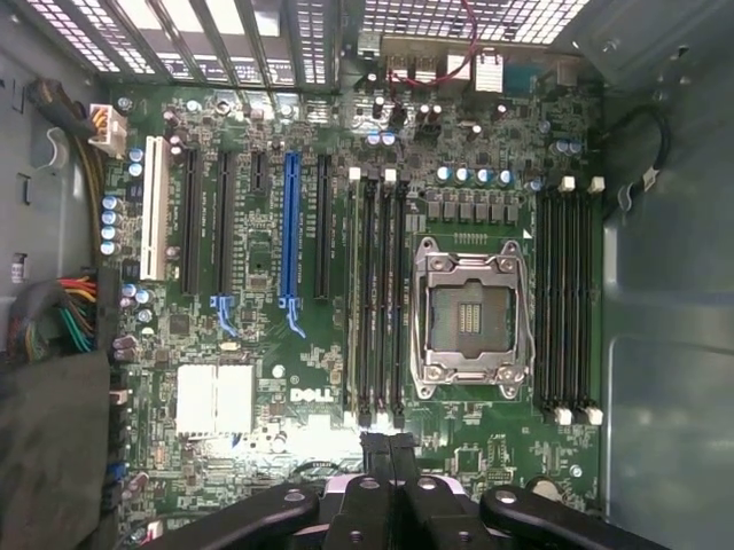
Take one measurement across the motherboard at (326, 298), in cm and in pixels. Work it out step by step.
Real size ≈ 30.4 cm
Endpoints: (120, 303), (597, 293)
Size in the image = √((597 - 120)² + (303 - 293)²) = 477 px
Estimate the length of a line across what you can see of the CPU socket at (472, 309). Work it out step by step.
Real size ≈ 8.3 cm
Endpoints: (472, 254), (472, 384)
Size in the image = 384 - 254 = 130 px
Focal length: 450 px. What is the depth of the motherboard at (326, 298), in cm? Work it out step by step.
Depth = focal length · real size / size in the image = 450 · 30.4 / 477 = 28.7 cm
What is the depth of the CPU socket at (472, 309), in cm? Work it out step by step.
Depth = focal length · real size / size in the image = 450 · 8.3 / 130 = 28.7 cm
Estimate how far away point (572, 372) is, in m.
0.30
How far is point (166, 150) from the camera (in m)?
0.28
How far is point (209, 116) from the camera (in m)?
0.29
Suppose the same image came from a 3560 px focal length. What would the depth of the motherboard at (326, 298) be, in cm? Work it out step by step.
Depth = focal length · real size / size in the image = 3560 · 30.4 / 477 = 226.9 cm
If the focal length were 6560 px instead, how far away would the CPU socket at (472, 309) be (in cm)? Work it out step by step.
Depth = focal length · real size / size in the image = 6560 · 8.3 / 130 = 418.8 cm
